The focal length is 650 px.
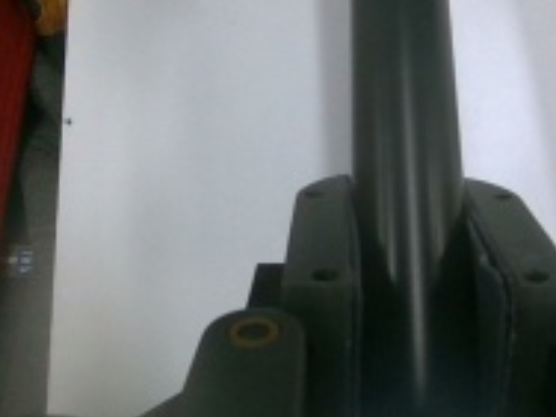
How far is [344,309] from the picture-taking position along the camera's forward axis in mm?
74

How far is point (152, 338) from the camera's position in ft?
0.574

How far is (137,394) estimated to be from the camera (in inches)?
6.83

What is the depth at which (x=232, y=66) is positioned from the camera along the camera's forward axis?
0.183m

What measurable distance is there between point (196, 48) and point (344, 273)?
0.126 meters

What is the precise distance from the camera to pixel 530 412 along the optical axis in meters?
0.070

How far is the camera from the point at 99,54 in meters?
0.194

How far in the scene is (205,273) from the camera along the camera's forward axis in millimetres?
174

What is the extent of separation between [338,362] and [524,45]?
122 millimetres

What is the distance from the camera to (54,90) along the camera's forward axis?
0.871 feet

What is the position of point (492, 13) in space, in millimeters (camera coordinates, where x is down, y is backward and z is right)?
(-52, -166, 58)

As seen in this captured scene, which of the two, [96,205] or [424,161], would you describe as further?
[96,205]

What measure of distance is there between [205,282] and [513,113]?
0.092m

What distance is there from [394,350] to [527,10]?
0.390 ft

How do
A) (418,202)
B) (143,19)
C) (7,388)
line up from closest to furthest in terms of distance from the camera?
(418,202), (143,19), (7,388)

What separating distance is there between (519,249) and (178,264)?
115 mm

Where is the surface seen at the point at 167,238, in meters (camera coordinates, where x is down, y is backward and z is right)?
(0.008, -0.179, -0.029)

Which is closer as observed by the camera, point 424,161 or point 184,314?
point 424,161

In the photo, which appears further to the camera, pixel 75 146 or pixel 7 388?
pixel 7 388

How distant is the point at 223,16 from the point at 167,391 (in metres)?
0.105

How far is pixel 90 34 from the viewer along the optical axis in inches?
7.70

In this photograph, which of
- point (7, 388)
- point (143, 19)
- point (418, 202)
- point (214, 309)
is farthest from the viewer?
point (7, 388)

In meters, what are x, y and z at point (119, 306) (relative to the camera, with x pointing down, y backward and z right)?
(0.026, -0.179, -0.042)
